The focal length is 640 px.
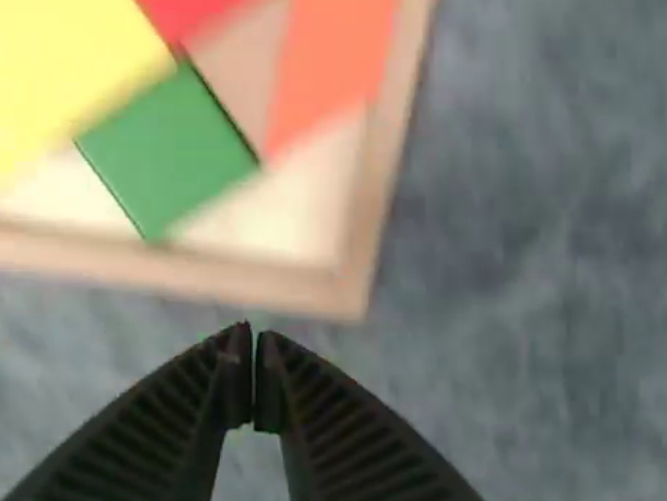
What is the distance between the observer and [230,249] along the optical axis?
0.17 metres

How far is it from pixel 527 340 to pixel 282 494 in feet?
0.28

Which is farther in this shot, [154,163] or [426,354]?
[426,354]

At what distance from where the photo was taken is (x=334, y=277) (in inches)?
6.84

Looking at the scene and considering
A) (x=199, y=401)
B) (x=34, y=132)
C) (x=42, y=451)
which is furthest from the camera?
(x=42, y=451)

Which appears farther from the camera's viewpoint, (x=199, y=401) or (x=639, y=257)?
(x=639, y=257)

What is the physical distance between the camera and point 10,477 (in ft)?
0.58

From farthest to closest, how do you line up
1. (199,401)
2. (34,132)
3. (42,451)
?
(42,451) > (34,132) > (199,401)

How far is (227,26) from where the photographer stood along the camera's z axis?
0.517 feet

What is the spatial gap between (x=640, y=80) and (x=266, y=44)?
4.04 inches

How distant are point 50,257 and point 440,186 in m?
0.10

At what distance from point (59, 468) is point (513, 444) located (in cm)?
14.2

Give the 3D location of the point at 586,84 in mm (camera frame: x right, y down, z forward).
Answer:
(69, -45, 179)

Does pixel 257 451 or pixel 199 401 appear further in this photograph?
pixel 257 451

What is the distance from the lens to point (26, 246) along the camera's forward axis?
16.1 cm

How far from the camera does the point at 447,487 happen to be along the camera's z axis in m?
0.09

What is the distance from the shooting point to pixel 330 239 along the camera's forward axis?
0.575ft

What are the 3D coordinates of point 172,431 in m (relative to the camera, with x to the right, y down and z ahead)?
(-0.025, 0.028, 0.099)

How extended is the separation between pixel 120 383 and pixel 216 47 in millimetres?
94

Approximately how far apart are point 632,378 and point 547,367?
26 millimetres

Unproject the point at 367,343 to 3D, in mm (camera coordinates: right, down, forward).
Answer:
(10, 26, 184)

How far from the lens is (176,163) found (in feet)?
0.53

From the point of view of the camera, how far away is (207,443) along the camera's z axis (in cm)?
10.5
